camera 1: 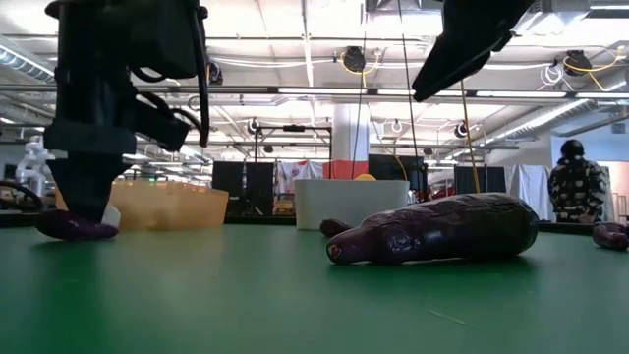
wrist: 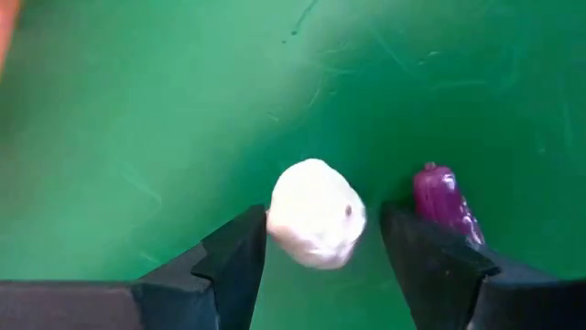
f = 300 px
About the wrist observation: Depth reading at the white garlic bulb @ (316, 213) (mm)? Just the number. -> 97
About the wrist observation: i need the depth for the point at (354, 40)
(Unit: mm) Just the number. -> 91
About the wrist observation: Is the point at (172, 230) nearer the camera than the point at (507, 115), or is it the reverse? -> point at (507, 115)
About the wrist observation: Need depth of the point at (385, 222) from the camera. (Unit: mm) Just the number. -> 100
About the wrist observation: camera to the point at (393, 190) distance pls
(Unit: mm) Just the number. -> 104
